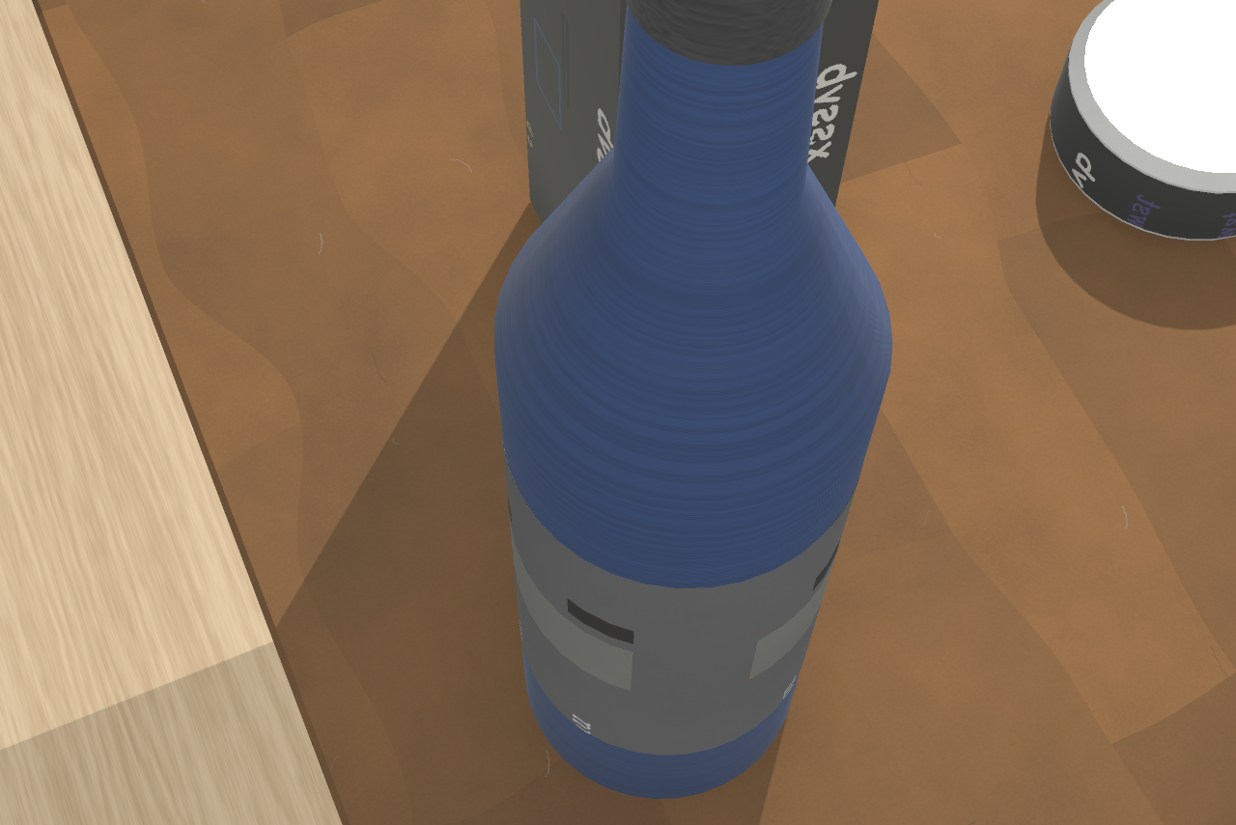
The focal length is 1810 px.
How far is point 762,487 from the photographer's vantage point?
1.065 feet

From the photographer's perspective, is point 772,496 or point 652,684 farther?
point 652,684

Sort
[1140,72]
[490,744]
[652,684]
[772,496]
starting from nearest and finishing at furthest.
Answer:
[772,496] → [652,684] → [490,744] → [1140,72]

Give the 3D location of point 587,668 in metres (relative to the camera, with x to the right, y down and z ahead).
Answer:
(-0.007, 0.059, 0.415)

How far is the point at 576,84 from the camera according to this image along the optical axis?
469 mm

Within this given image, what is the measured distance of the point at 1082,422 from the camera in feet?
1.792

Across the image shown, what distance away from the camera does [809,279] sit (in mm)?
304

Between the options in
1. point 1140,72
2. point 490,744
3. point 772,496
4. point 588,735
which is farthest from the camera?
point 1140,72

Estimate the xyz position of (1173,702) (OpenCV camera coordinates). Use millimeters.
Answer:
(156, 81, 505)

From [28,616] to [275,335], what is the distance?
0.720m

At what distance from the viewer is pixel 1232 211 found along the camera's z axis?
0.559 m

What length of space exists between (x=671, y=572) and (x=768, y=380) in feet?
0.188

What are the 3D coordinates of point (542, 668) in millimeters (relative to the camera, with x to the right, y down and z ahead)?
(-19, 64, 447)

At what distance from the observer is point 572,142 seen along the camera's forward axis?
1.630 feet

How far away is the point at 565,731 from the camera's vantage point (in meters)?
0.471

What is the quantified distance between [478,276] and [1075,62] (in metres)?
0.200

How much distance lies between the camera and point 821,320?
0.311 metres

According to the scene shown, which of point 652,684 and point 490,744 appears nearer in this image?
point 652,684

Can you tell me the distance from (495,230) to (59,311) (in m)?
0.819

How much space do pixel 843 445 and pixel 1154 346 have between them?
26.2 centimetres

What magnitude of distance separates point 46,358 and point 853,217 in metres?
0.859

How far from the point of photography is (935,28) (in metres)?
0.617

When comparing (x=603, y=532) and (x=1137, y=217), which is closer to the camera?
(x=603, y=532)
